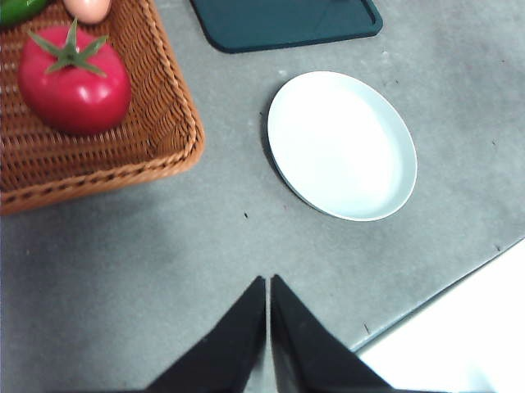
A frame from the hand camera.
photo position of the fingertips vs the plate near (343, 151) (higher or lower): lower
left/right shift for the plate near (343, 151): right: 85 mm
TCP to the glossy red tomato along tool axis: 174 mm
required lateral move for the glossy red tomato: left
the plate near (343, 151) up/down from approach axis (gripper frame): down: 30 mm
